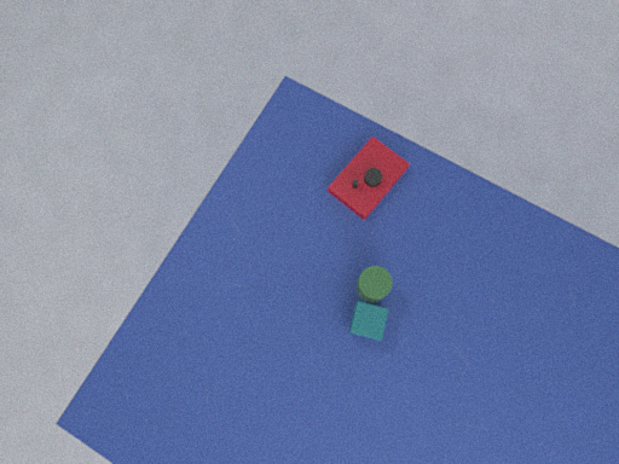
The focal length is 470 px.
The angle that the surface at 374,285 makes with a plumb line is 90 degrees.
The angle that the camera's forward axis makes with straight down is 13 degrees.
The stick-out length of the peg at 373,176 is 12 mm.
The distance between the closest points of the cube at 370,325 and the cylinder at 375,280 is 5 mm.
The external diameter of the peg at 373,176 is 22 mm.
